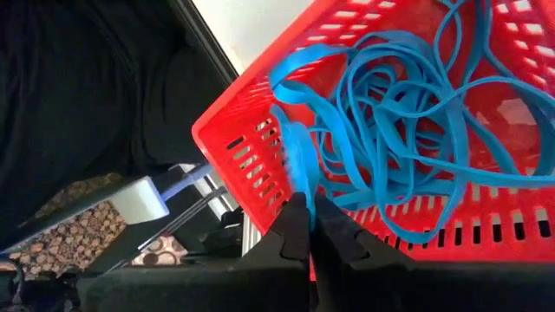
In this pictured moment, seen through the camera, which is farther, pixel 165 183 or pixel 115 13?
pixel 165 183

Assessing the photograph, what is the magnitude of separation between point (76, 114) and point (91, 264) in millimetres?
1191

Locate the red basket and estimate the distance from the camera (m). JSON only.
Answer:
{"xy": [259, 187], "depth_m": 0.163}

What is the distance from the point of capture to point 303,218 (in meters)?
0.08

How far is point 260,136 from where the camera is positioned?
0.548 ft

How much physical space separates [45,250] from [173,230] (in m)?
0.60

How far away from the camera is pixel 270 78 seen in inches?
4.87

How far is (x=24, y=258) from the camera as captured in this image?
1183mm

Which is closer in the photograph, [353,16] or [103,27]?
[353,16]

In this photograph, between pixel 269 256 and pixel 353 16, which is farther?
pixel 353 16

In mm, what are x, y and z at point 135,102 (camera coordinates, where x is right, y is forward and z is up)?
(-295, 568, 111)

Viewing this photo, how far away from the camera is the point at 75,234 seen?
130.0 centimetres

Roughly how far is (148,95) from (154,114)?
3.9cm

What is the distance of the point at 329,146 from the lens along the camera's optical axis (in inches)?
6.78

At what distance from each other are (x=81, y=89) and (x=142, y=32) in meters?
0.15

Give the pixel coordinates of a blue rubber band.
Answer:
(298,160)

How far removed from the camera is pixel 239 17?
0.547 feet

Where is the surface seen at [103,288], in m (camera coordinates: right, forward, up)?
(-0.023, 0.036, -0.017)

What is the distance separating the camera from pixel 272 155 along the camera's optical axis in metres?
0.17
